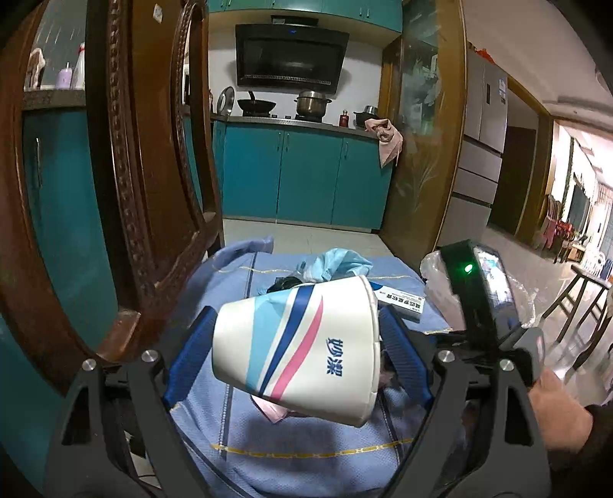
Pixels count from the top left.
1. Find the depth of the white paper cup seen at <302, 344>. Report lengths in meters. Format: JSON
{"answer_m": 0.11}
2. Say the depth of the blue cloth seen at <306, 433>. Report lengths in meters. Format: JSON
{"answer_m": 0.17}
3. Could you check if the point at <308, 300> is closer to the camera than 0.09 m? Format: JSON
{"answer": false}
4. Could you estimate how much farther the point at <227, 203> is from the camera than the point at <443, 207> in meters? Format: JSON
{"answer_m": 0.69}
